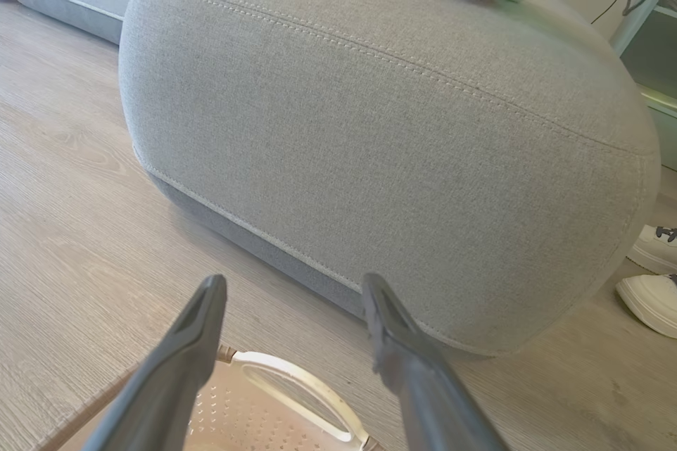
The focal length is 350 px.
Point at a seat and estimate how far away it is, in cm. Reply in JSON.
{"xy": [391, 141], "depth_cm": 27.6}
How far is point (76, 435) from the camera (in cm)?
22.6
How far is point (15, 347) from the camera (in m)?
0.376
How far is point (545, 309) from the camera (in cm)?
29.6
